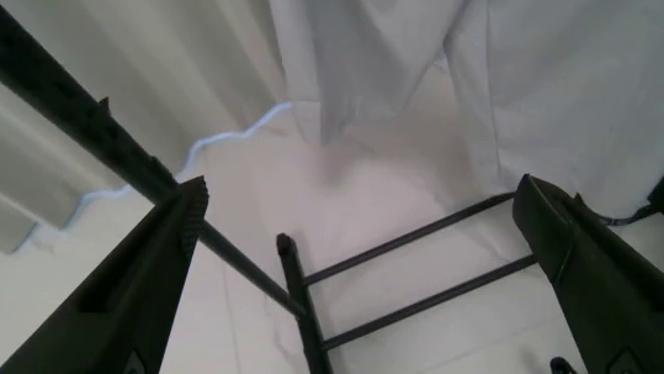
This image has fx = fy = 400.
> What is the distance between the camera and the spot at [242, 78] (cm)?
104.9
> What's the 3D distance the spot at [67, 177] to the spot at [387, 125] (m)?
0.883
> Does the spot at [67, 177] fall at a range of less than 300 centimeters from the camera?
yes
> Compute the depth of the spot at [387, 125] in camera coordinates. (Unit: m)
1.023
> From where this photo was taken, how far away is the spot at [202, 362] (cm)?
81.4
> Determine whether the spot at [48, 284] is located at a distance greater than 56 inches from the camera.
no
